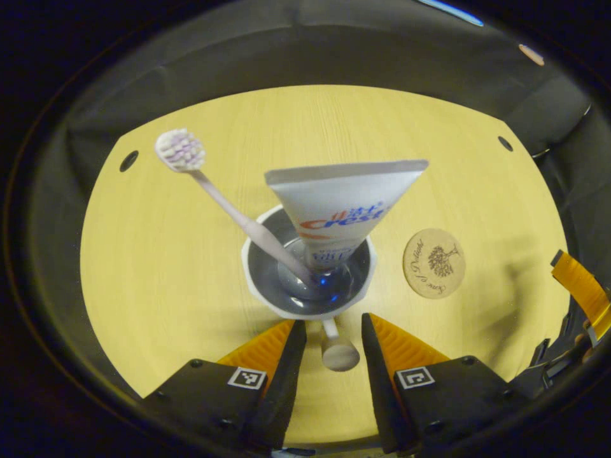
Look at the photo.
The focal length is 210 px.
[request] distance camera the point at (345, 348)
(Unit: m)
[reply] Estimated at 0.10 m.
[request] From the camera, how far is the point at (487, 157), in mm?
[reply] Close to 276 mm.
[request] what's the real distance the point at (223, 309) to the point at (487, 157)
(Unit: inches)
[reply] I get 22 in.
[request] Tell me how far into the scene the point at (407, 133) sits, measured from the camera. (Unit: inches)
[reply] I'd estimate 11 in.
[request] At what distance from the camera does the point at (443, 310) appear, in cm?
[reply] Approximately 19 cm.
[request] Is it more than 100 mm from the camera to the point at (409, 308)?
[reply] Yes
